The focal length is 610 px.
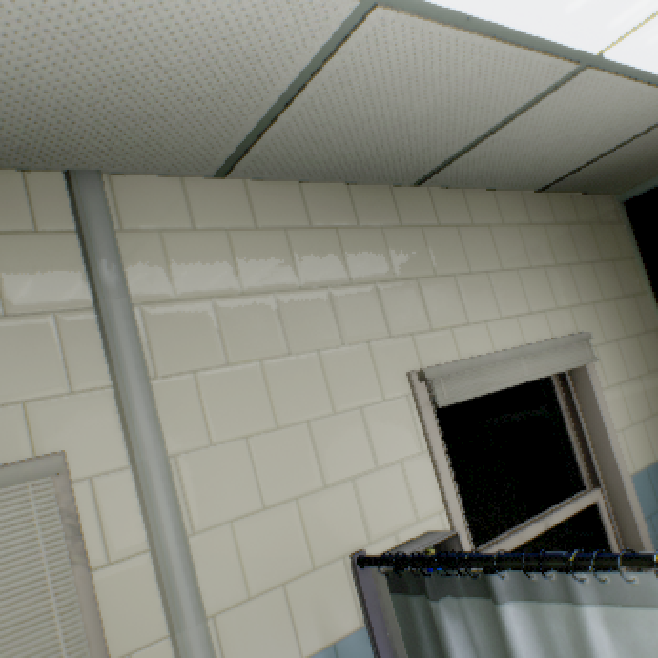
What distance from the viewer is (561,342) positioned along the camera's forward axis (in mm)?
3101

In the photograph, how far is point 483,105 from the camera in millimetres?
2233

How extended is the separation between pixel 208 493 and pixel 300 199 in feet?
3.97

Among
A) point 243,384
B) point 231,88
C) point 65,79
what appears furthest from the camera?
point 243,384

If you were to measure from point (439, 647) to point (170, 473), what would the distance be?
92 centimetres

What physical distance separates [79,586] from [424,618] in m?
0.94

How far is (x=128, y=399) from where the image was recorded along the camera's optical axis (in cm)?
188

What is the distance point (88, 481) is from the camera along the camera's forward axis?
180cm

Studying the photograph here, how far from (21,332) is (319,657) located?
1.38m

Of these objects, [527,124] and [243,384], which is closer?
[243,384]

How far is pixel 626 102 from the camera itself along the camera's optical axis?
98.9 inches

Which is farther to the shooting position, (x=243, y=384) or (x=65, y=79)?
(x=243, y=384)

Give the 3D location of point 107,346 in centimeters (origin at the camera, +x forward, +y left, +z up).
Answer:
(190, 65, -5)

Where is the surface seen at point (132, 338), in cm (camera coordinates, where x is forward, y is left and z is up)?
(194, 59, -3)

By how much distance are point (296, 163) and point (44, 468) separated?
1341 mm

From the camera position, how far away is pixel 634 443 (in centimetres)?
334

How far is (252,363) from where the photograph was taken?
2190 millimetres

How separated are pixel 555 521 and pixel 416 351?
1.21 m

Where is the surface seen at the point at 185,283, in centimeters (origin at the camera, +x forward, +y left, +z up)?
(214, 48, 15)

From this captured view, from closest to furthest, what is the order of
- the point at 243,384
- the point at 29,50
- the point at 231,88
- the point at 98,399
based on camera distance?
the point at 29,50, the point at 231,88, the point at 98,399, the point at 243,384

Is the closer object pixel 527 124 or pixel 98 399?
pixel 98 399

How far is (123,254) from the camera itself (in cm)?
205

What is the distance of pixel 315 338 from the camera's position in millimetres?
2363
